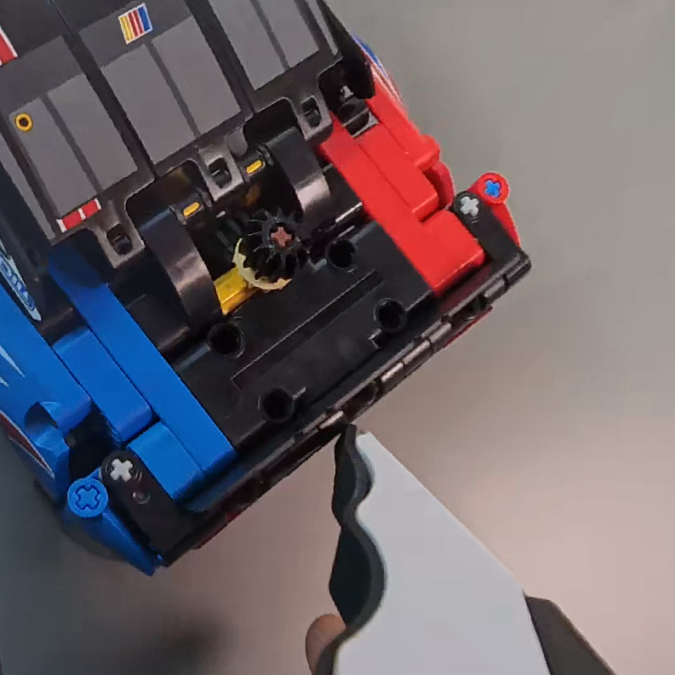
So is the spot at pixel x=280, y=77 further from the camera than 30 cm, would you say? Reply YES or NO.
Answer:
NO
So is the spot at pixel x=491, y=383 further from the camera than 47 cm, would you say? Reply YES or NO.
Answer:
NO
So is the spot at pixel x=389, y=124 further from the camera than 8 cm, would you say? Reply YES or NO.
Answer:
YES
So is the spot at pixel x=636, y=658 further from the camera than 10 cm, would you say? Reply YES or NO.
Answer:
YES
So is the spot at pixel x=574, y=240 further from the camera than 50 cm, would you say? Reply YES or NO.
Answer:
NO
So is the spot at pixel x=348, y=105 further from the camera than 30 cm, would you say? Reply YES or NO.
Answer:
NO
